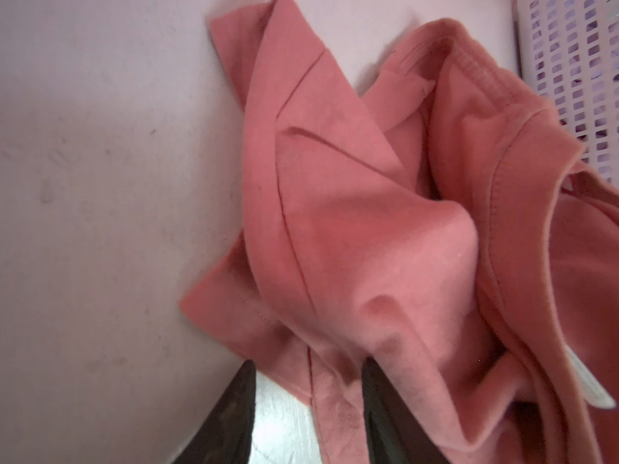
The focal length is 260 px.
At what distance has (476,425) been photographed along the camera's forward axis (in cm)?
9.6

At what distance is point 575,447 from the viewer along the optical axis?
9.5cm

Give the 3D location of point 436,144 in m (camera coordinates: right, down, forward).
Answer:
(0.073, -0.047, 0.148)

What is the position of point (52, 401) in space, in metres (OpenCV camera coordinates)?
(-0.069, 0.043, 0.070)

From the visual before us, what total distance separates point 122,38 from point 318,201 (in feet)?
0.261

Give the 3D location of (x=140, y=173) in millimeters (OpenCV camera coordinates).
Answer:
(-54, -18, 83)

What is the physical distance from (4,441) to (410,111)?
195mm

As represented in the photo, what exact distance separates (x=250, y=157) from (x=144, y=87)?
4.1 centimetres

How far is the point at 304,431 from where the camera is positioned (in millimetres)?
116

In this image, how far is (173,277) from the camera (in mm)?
88

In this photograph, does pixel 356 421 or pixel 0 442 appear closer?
pixel 0 442

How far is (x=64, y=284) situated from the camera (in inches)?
2.85

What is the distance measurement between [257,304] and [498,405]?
9.9cm

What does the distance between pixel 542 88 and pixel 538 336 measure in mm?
320

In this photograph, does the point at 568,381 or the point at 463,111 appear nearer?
the point at 568,381

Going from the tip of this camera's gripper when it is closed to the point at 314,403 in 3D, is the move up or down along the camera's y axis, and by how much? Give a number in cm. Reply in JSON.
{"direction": "down", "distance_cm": 2.1}

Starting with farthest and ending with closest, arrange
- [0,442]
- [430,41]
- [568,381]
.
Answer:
[430,41] → [568,381] → [0,442]

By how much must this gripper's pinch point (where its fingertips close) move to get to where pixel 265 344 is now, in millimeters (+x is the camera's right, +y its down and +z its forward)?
(-17, -8, 9)

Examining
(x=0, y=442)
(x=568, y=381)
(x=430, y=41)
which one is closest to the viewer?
(x=0, y=442)

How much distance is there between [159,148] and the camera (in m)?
0.087

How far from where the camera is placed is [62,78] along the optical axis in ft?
0.241

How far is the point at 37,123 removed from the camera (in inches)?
2.76

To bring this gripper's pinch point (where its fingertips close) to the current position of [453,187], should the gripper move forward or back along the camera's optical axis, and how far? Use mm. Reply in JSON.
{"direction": "forward", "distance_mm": 41}

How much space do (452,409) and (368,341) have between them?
0.137 ft

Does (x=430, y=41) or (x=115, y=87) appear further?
(x=430, y=41)

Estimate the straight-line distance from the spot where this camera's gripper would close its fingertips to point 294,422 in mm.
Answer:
33

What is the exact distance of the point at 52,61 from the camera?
0.072 m
